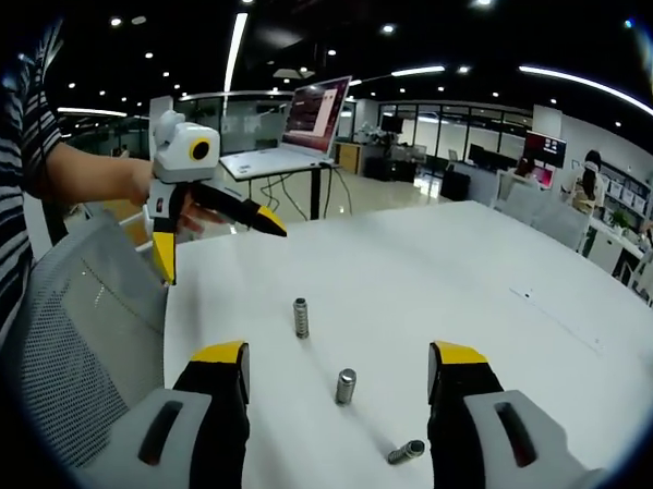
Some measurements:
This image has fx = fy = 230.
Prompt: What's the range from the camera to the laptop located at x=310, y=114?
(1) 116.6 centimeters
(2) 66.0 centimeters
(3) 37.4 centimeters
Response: (2) 66.0 centimeters

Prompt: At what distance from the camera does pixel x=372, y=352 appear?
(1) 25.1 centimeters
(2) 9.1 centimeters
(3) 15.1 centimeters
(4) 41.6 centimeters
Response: (1) 25.1 centimeters

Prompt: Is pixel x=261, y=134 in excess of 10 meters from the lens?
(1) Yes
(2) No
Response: (2) No

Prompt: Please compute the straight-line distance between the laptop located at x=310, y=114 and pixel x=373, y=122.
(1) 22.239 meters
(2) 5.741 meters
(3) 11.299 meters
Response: (2) 5.741 meters

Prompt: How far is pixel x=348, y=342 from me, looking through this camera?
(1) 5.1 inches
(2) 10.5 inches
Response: (2) 10.5 inches

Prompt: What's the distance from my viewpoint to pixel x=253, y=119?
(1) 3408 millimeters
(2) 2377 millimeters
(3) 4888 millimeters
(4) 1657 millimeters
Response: (3) 4888 millimeters

